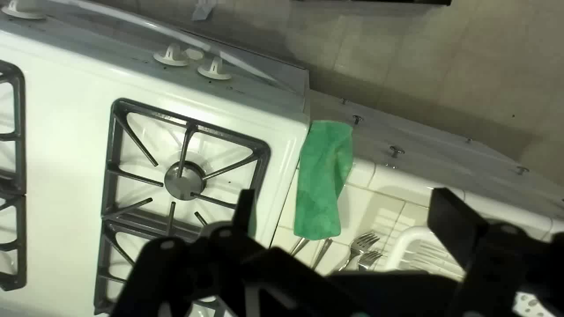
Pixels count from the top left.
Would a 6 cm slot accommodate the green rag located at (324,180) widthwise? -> No
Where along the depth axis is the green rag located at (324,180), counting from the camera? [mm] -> 505 mm from the camera.
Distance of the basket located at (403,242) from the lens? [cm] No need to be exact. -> It's 44 cm away.
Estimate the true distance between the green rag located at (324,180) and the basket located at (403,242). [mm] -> Best guess: 144 mm.
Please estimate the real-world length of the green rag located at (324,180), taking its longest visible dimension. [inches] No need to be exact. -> I'd say 8 in.
